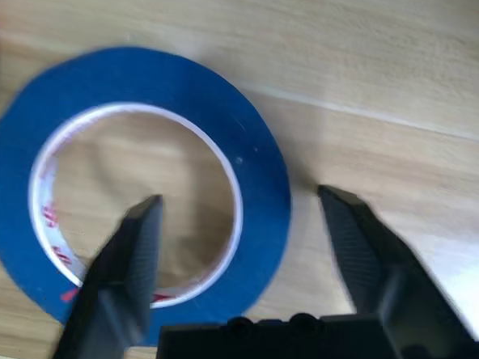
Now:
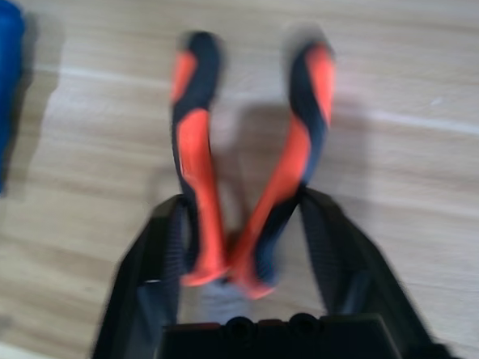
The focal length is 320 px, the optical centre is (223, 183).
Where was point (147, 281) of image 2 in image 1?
on the gripper
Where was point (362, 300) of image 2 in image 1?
on the gripper
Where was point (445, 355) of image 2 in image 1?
on the gripper
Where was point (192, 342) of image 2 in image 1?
on the gripper
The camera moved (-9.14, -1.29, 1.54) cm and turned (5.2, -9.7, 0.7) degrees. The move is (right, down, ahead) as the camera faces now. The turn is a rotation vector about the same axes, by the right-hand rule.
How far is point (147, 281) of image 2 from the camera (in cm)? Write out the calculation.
Same point in image 1: it moves with the camera, so can't triangulate
Estimated depth ≈ 7.8 cm
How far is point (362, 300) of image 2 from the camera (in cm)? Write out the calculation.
Same point in image 1: it moves with the camera, so can't triangulate
Estimated depth ≈ 8.2 cm
